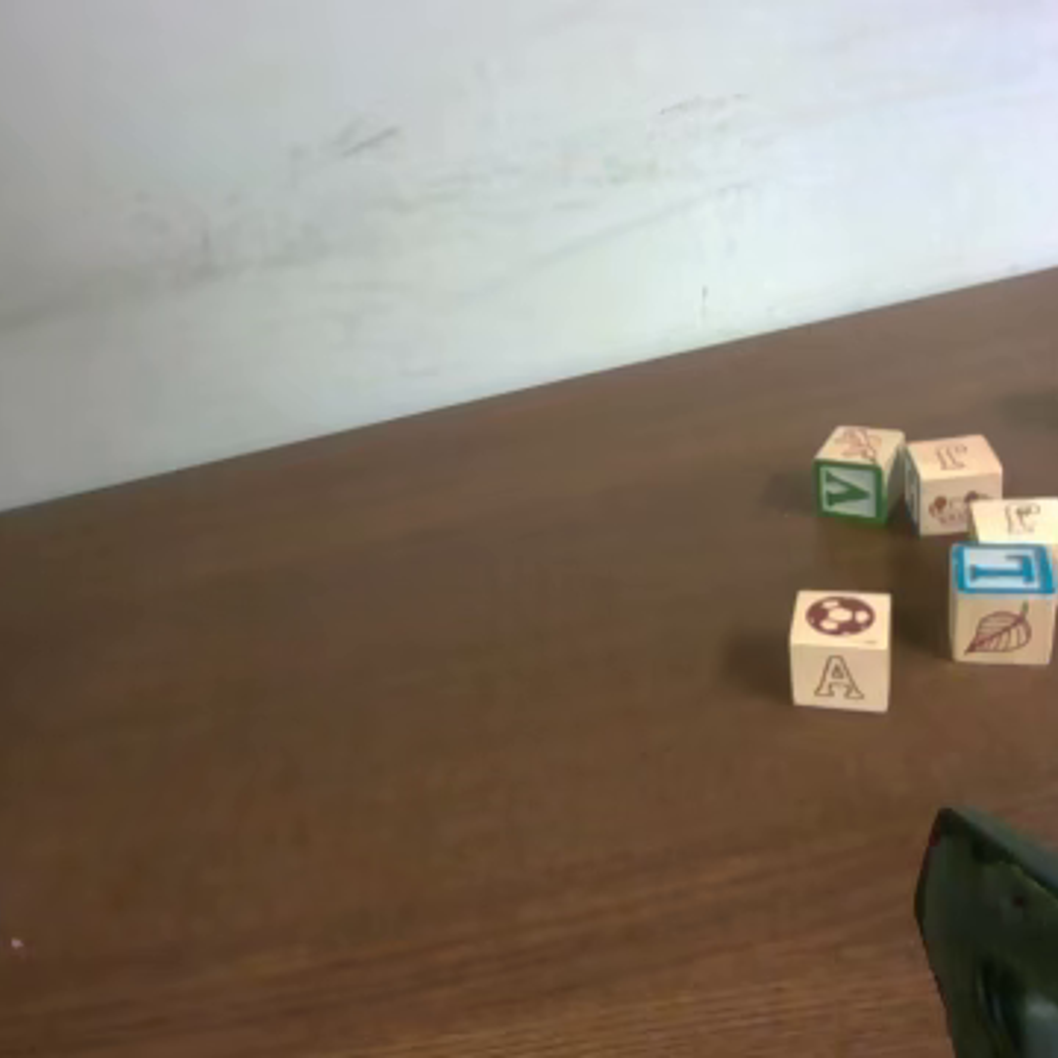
Two claims: the square-set tan block at pixel x=841, y=618 is to the left of the blue-faced cube at pixel x=1003, y=586, or the square-set tan block at pixel x=841, y=618 is to the right of the blue-faced cube at pixel x=1003, y=586, from the camera's view. Which direction appears in the true claim: left or right? Answer: left
In a mirror-image copy of this photo, is the blue-faced cube at pixel x=1003, y=586 to the left or right of the square-set tan block at pixel x=841, y=618? Answer: left
